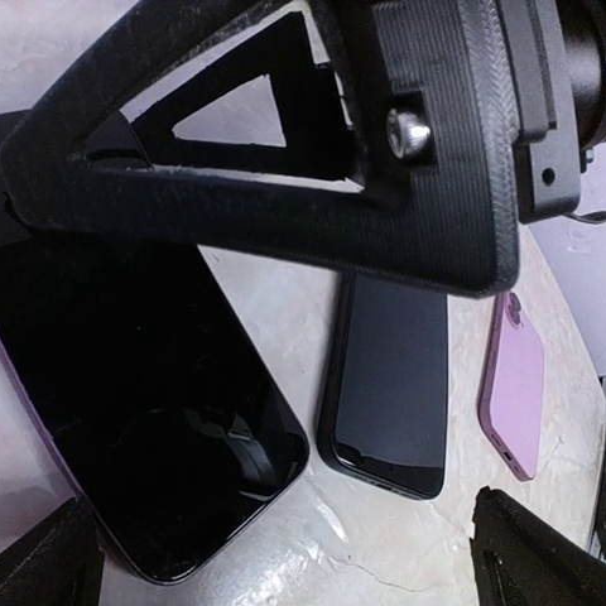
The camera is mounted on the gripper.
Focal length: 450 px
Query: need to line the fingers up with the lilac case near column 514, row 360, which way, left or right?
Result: Right
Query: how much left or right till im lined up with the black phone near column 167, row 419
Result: Left by 3.1 centimeters
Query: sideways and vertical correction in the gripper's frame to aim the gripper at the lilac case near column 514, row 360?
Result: Right by 16.3 centimeters / down by 7.1 centimeters
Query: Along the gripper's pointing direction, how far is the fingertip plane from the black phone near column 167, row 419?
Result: 2.8 centimeters
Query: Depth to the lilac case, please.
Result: 27.9 centimeters
